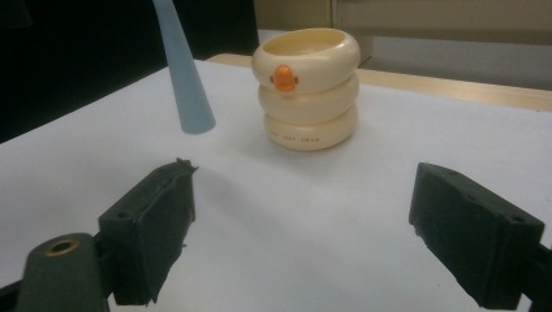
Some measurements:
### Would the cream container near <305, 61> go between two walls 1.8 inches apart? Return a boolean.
false

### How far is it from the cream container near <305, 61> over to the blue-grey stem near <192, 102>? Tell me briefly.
Approximately 3.9 inches.

